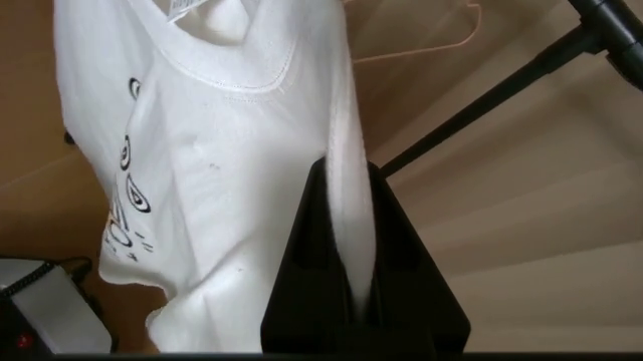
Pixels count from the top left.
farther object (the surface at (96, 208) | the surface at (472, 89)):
The surface at (96, 208).
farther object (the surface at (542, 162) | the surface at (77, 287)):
The surface at (77, 287).
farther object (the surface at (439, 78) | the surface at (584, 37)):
The surface at (439, 78).
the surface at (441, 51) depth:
0.598 m.
